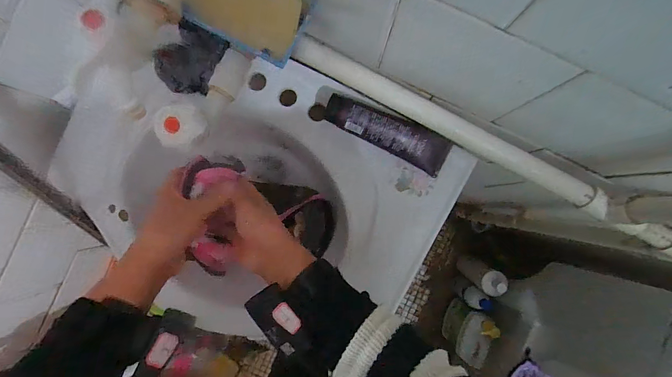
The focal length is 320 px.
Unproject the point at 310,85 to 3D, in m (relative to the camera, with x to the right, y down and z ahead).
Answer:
(-0.039, -0.156, 0.487)

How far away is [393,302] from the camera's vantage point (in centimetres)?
48.5

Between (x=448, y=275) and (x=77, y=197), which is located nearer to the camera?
(x=77, y=197)

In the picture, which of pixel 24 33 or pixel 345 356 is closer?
pixel 345 356

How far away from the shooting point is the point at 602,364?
2.066ft

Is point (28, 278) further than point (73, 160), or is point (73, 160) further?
point (28, 278)

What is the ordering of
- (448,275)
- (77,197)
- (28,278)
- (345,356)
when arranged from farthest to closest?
(448,275)
(28,278)
(77,197)
(345,356)

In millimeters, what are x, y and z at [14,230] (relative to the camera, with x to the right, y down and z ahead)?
(-551, 73, 549)

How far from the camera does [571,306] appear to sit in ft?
2.259

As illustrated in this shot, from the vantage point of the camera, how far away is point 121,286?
29.3cm

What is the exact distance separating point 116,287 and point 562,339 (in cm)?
86.4

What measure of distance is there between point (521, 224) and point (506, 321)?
1.066ft

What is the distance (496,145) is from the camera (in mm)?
333

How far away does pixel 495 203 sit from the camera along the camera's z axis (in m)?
0.816

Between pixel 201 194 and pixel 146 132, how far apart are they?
0.239 metres

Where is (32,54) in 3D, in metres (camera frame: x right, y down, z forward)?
(-0.432, -0.191, 0.456)

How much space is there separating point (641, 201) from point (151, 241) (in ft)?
1.793

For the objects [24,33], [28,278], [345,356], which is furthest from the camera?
[28,278]

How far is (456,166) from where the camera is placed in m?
0.474

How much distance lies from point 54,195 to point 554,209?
2.792ft

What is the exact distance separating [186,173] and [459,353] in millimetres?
1014

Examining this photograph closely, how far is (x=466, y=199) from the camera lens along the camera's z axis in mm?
948

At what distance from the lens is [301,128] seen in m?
0.505
